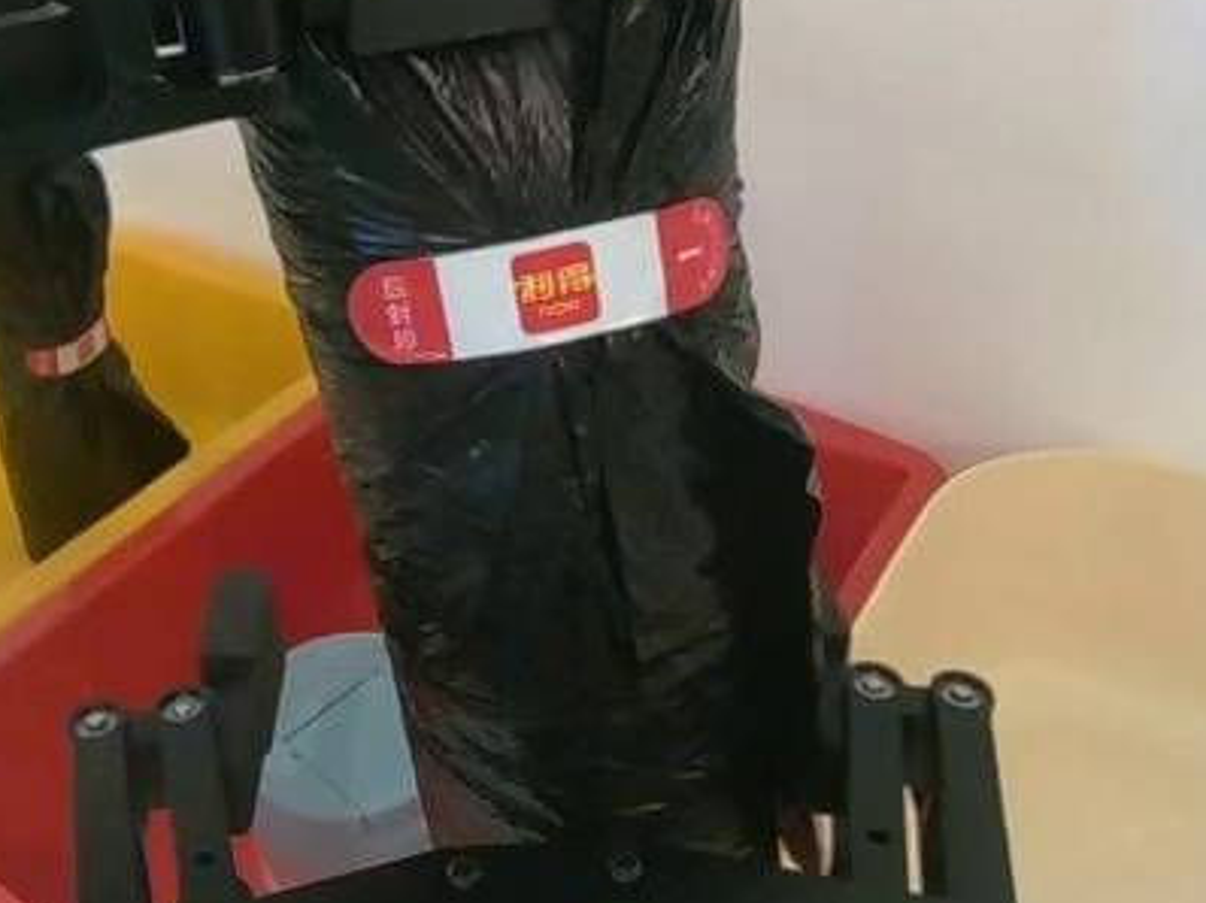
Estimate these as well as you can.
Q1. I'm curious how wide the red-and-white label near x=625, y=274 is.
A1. 1.1 cm

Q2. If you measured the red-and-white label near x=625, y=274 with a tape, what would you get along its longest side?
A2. 4.0 cm

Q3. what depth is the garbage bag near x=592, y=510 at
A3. 13.1 cm

